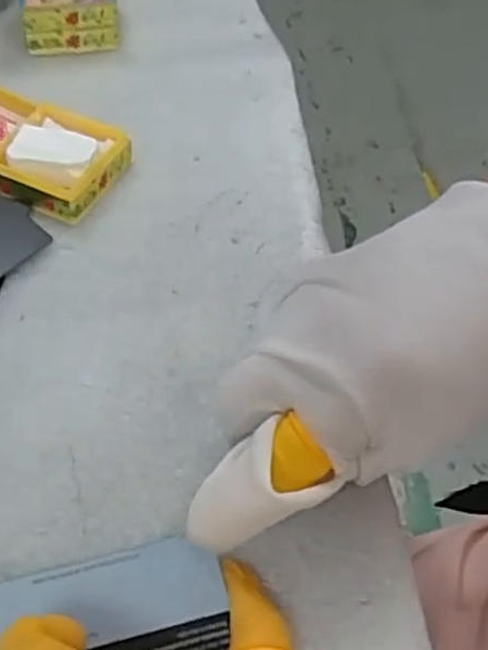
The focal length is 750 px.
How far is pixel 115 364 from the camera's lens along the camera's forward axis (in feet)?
0.980

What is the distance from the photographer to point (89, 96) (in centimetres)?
40.8

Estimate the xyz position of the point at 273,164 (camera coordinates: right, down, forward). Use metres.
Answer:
(0.014, -0.081, 0.388)

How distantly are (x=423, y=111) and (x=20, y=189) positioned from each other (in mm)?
1484

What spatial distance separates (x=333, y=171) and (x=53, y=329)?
1.285 m

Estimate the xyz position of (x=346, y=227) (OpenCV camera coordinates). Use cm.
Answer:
(18.6, -18.1, 145.2)

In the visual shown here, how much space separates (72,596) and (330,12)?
1.847 m

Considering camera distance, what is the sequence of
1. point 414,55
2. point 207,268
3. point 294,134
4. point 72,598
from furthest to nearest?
point 414,55, point 294,134, point 207,268, point 72,598

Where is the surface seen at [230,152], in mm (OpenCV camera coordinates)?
(-8, -87, 386)

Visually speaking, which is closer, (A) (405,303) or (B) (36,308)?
(A) (405,303)

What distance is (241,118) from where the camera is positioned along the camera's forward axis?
0.403m

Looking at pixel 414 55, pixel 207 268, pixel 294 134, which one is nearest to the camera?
pixel 207 268

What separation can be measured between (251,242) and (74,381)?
110 mm

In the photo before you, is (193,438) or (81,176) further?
(81,176)

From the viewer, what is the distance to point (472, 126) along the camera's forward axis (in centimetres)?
168.8

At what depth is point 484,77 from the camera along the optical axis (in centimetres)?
174.1

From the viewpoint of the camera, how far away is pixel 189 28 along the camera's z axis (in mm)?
460

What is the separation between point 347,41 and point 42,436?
68.30 inches

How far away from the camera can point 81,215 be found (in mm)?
350

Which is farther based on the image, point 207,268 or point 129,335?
point 207,268

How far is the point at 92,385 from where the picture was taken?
0.962ft

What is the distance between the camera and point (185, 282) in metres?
0.332

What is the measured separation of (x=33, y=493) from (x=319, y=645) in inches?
4.34
